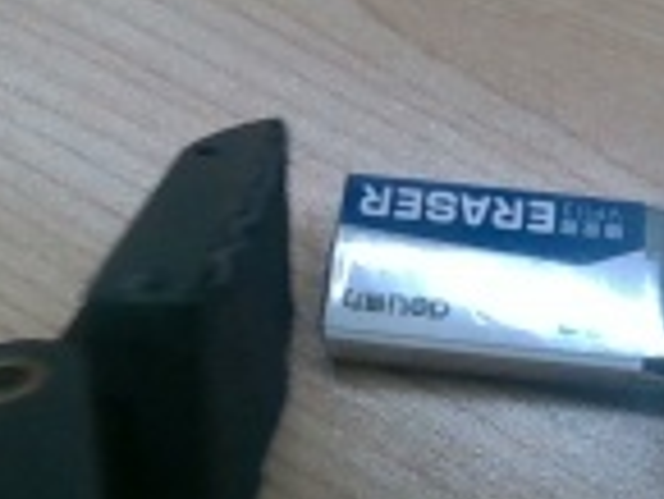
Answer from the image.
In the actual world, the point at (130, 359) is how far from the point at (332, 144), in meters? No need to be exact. I get 0.05 meters.
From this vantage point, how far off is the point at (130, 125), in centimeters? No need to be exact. The camera is 12 centimeters from the point at (130, 125).
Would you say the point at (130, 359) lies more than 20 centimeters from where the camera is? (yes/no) no
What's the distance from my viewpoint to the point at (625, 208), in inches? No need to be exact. It's roughly 4 inches from the lens.
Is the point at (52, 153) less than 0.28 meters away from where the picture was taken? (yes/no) yes
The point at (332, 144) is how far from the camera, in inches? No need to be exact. Approximately 5 inches.
